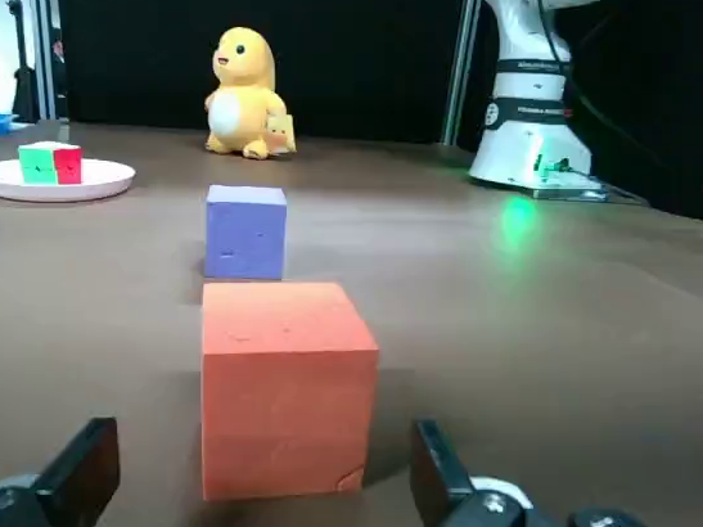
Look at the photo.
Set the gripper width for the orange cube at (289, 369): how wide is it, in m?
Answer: 0.060 meters.
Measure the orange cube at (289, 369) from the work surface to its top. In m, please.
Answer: 0.063 meters.
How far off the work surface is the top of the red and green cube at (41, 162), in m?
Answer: 0.055 meters.
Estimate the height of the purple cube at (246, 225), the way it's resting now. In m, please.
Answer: 0.061 meters.
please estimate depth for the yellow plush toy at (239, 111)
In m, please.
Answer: 0.936 meters.
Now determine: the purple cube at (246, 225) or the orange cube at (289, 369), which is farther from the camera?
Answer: The purple cube.
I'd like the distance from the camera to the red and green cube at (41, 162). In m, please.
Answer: 0.583 meters.
